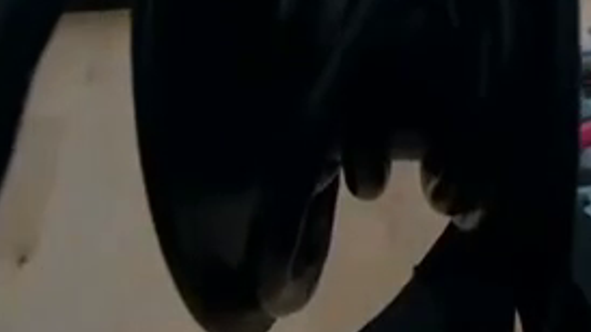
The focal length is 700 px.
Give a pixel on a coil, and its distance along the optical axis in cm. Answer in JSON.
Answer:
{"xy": [339, 24], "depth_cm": 8.9}

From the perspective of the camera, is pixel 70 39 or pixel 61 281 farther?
pixel 70 39

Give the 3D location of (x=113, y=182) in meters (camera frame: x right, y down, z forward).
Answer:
(-0.097, 0.007, 0.422)

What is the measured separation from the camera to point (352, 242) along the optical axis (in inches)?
14.53

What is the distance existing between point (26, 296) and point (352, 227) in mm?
155

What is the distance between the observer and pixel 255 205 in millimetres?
94

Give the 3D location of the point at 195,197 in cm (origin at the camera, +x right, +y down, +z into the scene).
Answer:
(-1.1, 0.3, 8.8)

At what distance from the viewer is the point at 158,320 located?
0.35m

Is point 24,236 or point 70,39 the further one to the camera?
point 70,39

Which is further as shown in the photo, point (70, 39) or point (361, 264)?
point (70, 39)

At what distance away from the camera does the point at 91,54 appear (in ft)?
1.70

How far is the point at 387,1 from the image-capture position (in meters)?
0.08

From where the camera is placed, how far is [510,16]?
7.2 centimetres

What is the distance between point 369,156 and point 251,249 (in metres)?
0.02

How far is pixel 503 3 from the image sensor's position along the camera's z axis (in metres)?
0.07

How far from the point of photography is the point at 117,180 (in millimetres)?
423
